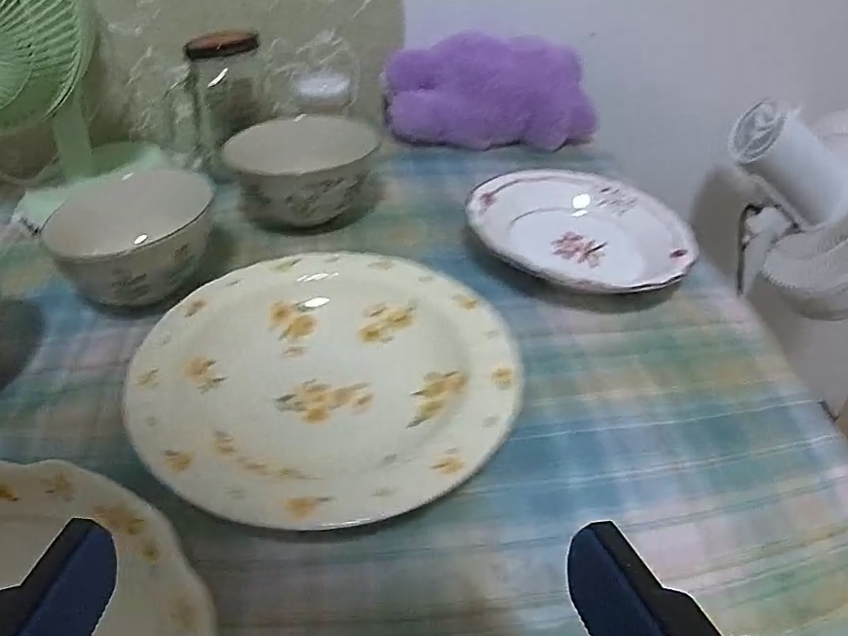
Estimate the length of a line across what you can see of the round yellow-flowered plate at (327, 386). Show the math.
Actual size ~ 20.6 cm
Edges: (122, 405), (524, 378)
Size in the image = sqrt((524 - 122)**2 + (405 - 378)**2) = 403 px
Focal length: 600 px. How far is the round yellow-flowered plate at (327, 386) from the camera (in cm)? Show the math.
Distance = focal length * actual size / size in the image = 600 * 20.6 / 403 = 30.7 cm
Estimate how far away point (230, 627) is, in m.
0.238
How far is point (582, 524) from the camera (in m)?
0.264
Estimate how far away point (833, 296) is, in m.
0.514
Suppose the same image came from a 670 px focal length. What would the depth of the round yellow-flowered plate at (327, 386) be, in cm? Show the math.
Distance = focal length * actual size / size in the image = 670 * 20.6 / 403 = 34.2 cm
